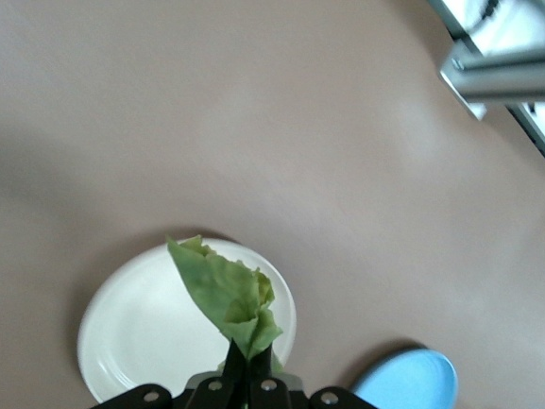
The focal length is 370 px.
**What's the real length of the wrinkly green lettuce at (x=225, y=288), longest dimension in metres?**
0.055 metres

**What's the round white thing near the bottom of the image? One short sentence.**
It's a white plate.

**Need depth of the beige plate at (x=140, y=331) from the camera. [metres]**
0.333 metres

**Width of the wrinkly green lettuce at (x=225, y=288) greater than 0.01 metres?**
Yes

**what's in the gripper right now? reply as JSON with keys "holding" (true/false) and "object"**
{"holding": true, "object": "green leaf"}

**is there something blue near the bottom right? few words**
Yes, there is.

